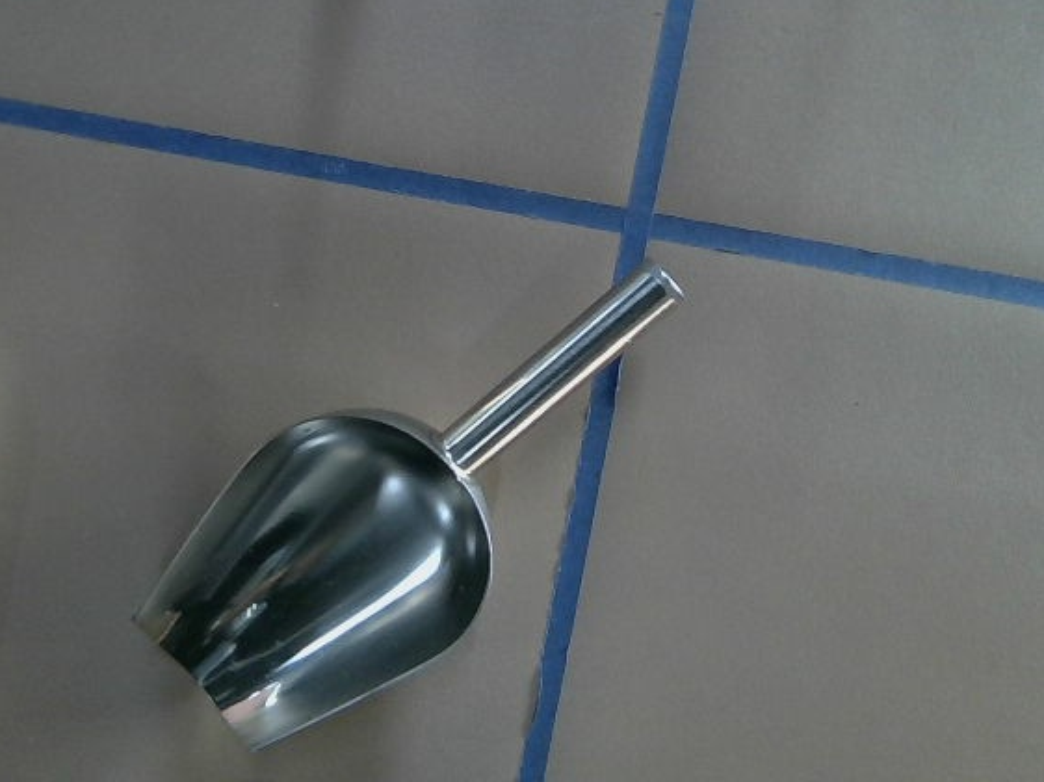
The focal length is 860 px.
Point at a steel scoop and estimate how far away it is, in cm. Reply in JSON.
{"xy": [335, 569], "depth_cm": 30.8}
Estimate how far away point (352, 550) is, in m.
0.306
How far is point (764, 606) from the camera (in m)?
0.336
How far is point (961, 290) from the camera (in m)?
0.329
